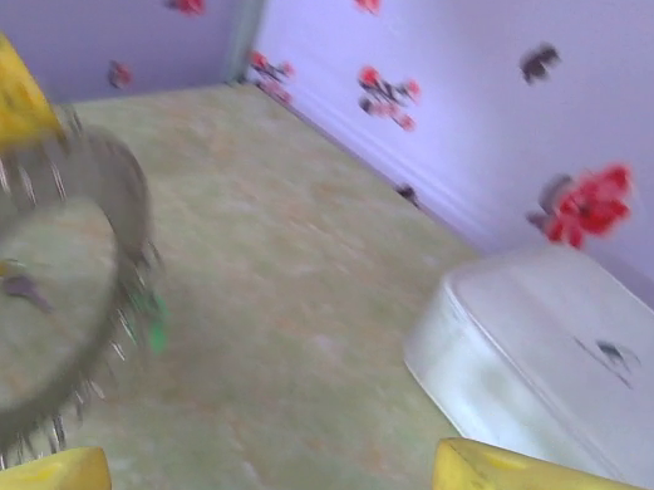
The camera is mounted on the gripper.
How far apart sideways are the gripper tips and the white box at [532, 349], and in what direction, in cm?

22 cm right

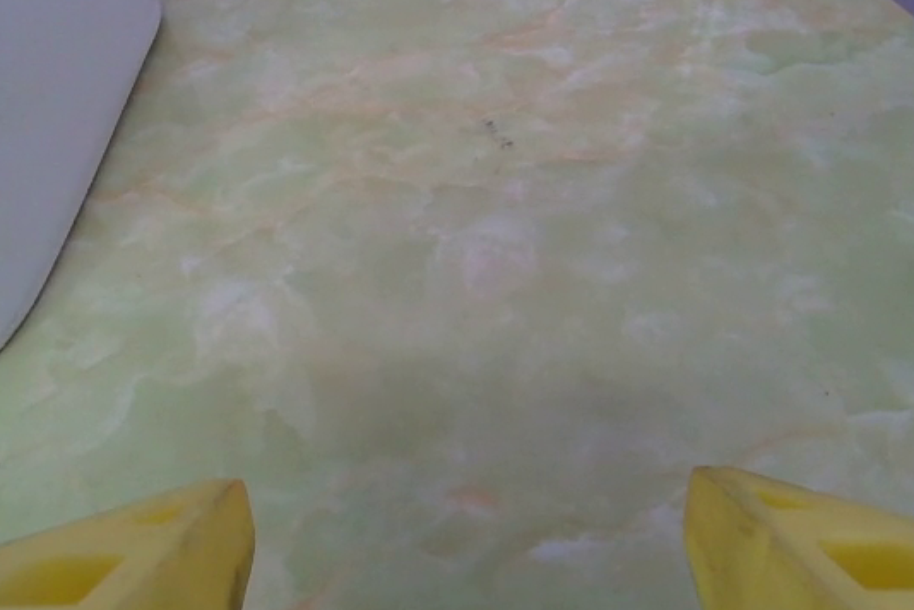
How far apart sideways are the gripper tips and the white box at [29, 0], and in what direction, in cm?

13 cm left

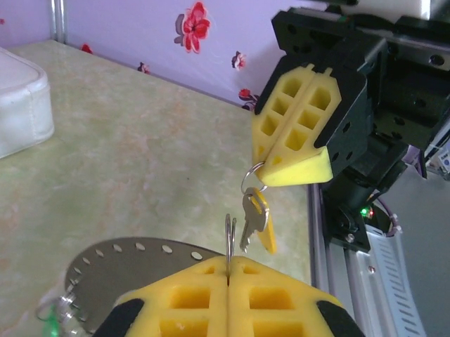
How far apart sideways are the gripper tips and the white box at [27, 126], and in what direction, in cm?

27 cm left

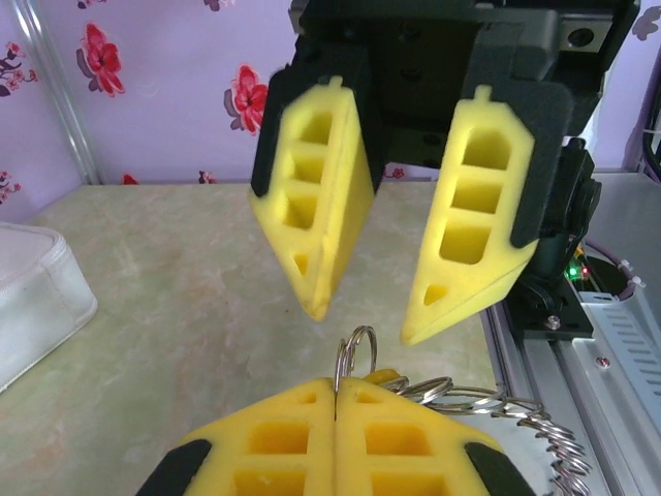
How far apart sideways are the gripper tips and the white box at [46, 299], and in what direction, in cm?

28 cm left

